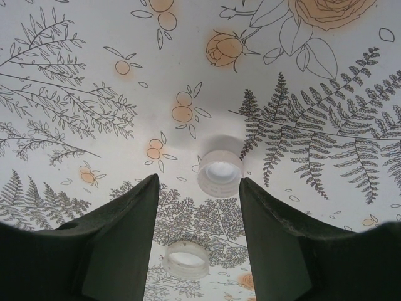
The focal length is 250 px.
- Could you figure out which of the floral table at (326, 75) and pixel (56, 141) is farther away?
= pixel (56, 141)
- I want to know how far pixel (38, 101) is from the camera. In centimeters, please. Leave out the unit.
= 15.8
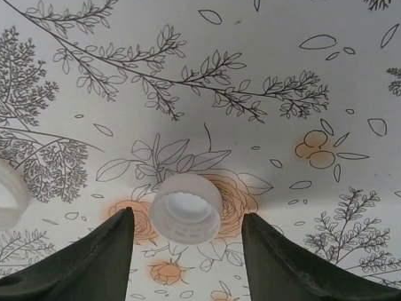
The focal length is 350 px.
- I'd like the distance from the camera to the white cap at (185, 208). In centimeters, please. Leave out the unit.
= 15.7
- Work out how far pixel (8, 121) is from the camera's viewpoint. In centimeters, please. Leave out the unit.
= 15.0
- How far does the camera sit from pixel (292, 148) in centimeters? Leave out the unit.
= 13.7
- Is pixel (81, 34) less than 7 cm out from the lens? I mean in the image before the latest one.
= Nope
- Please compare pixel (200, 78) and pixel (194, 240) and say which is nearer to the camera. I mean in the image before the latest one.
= pixel (200, 78)
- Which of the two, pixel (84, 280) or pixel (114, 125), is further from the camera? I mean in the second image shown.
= pixel (114, 125)
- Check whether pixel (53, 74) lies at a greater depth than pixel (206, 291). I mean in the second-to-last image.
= Nope
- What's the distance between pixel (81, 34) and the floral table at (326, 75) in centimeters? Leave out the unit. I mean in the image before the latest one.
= 13.3
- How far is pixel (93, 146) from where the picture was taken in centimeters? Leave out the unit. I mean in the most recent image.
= 15.1
